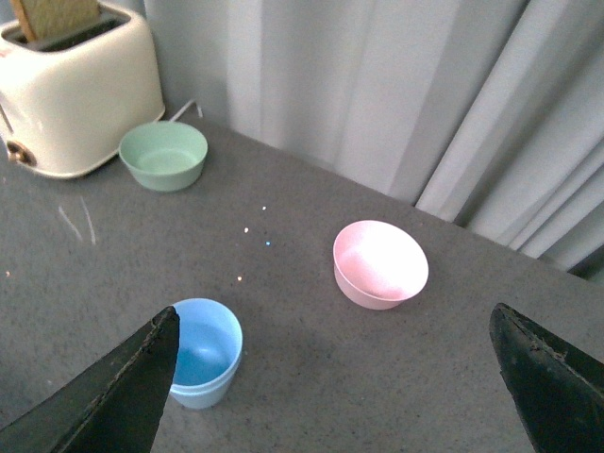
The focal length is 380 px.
Operator: For a two-finger grasp, how wide is the green bowl near (162, 153)?
Robot: 11.5 cm.
Operator: Give me the depth of the cream toaster.
Robot: 45.7 cm.
